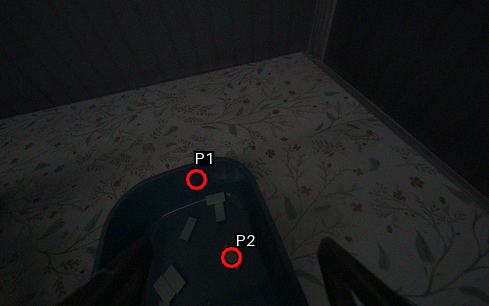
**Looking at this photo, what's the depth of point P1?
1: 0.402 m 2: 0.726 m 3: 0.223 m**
3

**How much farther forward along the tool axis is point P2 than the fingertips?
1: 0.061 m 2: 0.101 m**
1

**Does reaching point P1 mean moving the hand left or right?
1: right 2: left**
2

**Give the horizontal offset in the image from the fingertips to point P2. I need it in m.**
0.003 m left

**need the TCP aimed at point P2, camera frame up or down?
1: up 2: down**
2

